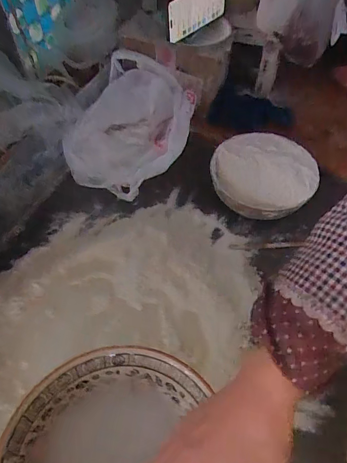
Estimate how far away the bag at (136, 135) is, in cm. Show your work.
Endpoints: (157, 62), (83, 186)
Physical span: about 27.5 cm
Apparent span = sqrt((157 - 83)^2 + (186 - 62)^2) = 144 px
Focal length: about 350 px
Distance from the camera = focal length * physical span / apparent span = 350 * 27.5 / 144 = 66.8 cm
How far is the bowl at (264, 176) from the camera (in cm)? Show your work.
Endpoints: (210, 176), (320, 176)
Physical span: about 20.0 cm
Apparent span = 320 - 210 = 110 px
Distance from the camera = focal length * physical span / apparent span = 350 * 20.0 / 110 = 63.6 cm
